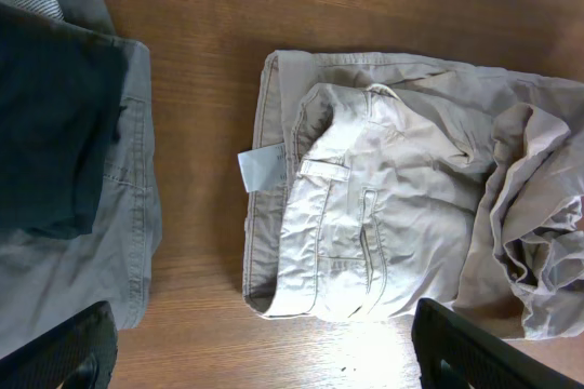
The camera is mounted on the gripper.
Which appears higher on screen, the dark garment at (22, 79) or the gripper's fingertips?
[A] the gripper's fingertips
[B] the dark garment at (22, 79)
B
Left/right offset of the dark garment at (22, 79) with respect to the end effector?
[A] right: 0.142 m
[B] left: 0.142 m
B
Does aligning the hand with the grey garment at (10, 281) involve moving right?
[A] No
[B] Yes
A
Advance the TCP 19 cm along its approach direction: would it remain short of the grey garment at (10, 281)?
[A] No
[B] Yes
A
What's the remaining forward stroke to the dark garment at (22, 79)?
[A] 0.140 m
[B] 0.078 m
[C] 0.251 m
A
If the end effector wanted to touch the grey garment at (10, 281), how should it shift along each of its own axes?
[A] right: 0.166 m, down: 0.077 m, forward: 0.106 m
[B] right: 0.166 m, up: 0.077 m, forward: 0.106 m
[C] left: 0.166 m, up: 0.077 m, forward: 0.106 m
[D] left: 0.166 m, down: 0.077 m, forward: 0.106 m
D
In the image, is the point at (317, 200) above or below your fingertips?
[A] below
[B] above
B
